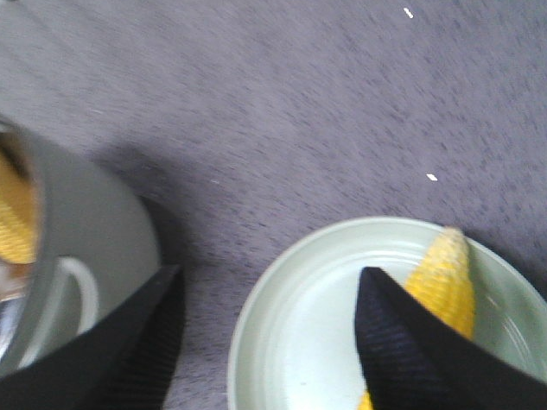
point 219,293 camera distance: 33.9 centimetres
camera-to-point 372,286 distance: 10.3 centimetres
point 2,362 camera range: 22.2 centimetres
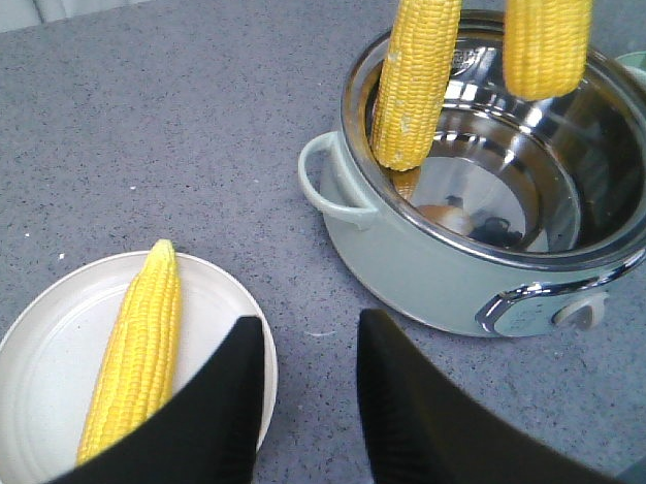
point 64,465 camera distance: 33.9 centimetres
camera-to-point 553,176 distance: 44.1 centimetres
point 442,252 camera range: 32.0 centimetres
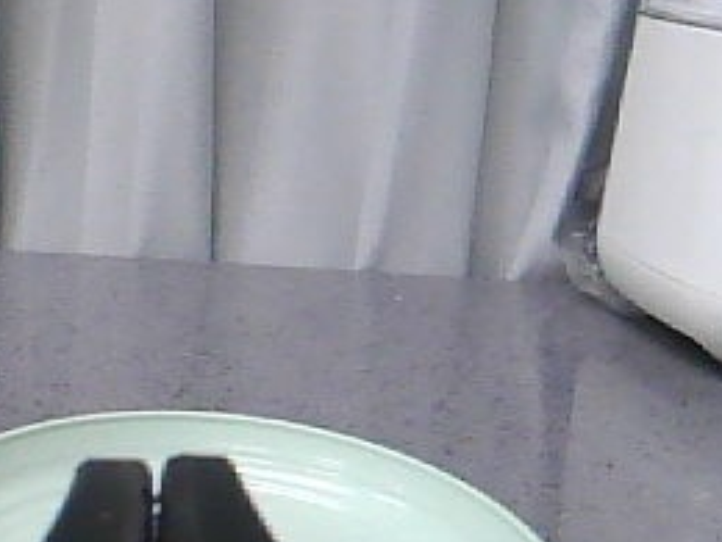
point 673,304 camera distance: 70.6 centimetres
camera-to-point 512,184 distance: 82.4 centimetres
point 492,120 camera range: 81.1 centimetres
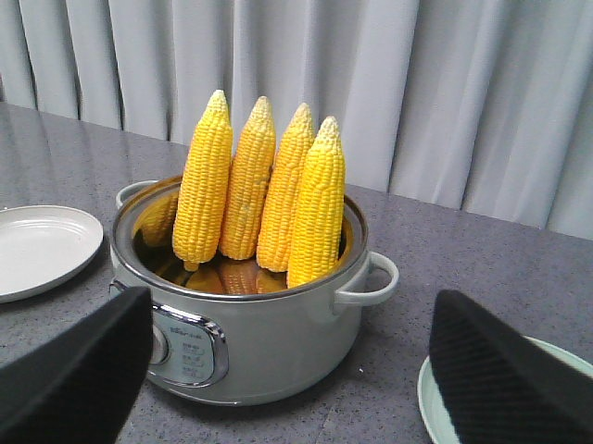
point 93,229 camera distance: 62.4 centimetres
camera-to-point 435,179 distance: 76.8 centimetres
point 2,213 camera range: 62.8 centimetres
